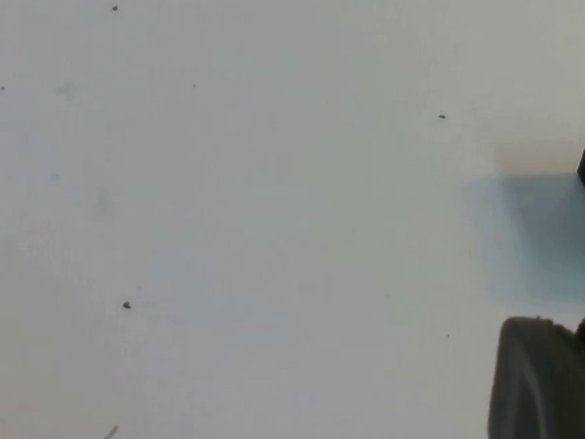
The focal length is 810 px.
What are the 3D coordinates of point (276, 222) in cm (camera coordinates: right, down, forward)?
(-0.6, 0.1, 33.1)

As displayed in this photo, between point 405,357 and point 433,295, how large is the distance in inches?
1.29

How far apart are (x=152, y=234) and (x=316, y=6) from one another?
7.51 inches

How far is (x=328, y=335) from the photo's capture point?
0.291 meters

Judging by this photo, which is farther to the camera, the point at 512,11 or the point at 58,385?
the point at 512,11

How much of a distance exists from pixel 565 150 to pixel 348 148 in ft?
0.299

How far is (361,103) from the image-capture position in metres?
0.387

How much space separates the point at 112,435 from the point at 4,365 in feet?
0.167

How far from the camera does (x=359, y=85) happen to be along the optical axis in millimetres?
398

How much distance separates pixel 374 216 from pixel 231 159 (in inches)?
2.73

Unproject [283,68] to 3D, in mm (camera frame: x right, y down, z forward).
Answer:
(-4, -77, 409)

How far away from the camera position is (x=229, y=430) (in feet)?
0.867

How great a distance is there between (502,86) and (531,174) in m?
0.065

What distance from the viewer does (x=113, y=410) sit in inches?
10.70

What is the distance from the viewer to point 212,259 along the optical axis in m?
0.318

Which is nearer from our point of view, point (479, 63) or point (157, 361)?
point (157, 361)

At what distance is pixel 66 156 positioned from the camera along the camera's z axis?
35.6cm

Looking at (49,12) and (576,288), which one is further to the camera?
(49,12)

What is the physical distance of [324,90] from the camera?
39.5cm

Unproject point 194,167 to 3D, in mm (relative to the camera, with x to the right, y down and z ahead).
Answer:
(-43, -23, 353)

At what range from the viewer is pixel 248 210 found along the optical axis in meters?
0.335
